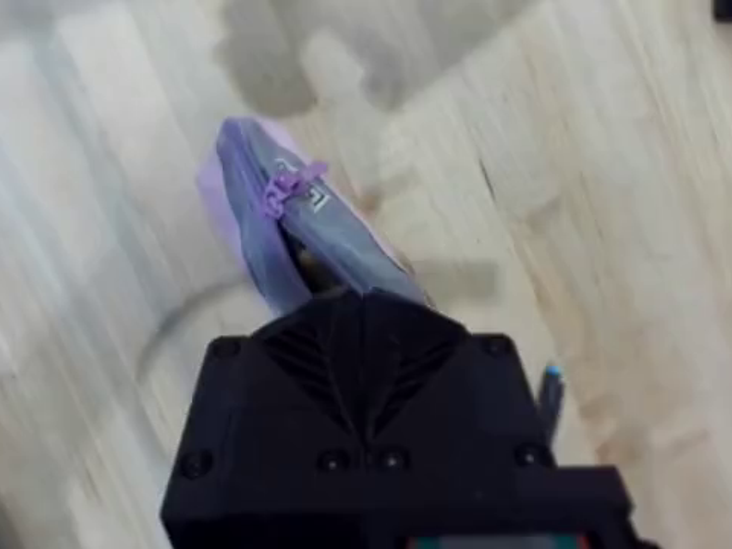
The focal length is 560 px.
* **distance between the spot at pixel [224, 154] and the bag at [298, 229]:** 73 millimetres
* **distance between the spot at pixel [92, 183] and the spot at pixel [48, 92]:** 66 millimetres
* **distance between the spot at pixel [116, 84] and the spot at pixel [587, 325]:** 369 millimetres
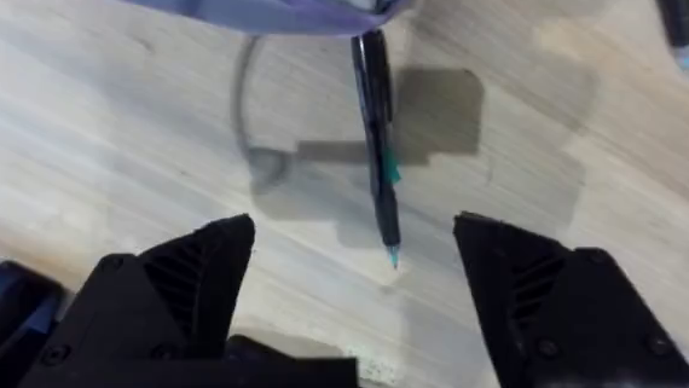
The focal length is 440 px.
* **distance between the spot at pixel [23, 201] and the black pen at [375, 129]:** 239 millimetres
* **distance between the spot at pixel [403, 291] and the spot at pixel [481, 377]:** 99 millimetres
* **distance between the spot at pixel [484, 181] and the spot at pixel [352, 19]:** 138 millimetres
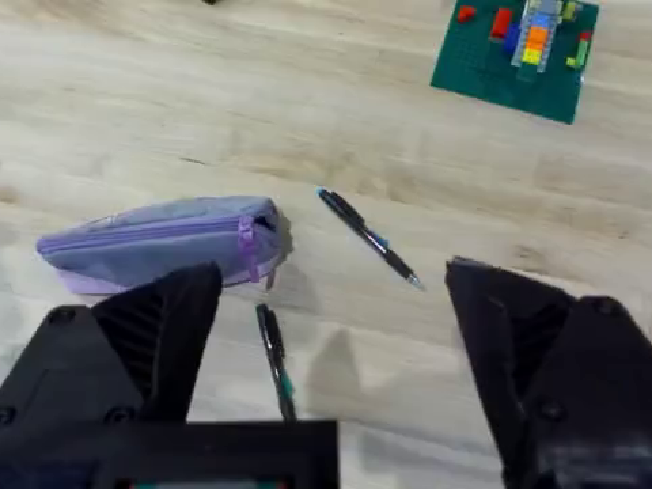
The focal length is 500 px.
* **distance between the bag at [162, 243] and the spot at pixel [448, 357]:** 285 millimetres
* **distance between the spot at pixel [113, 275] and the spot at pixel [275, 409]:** 195 millimetres
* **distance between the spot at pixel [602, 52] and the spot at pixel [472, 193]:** 235 millimetres
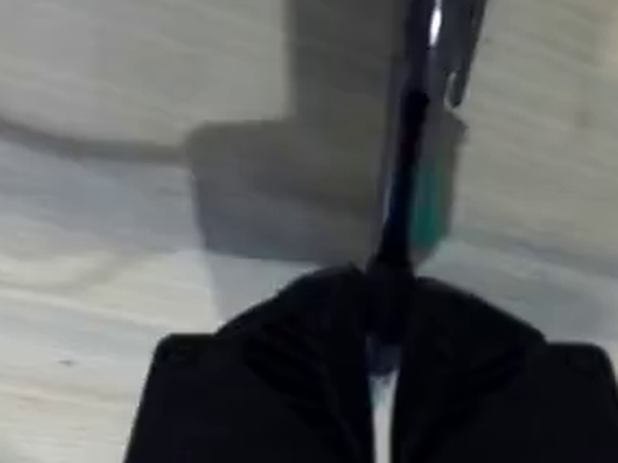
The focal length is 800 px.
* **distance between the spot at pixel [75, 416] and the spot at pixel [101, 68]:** 125 millimetres
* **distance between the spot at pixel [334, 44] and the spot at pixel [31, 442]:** 168 millimetres
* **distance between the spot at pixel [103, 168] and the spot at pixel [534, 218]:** 108 millimetres
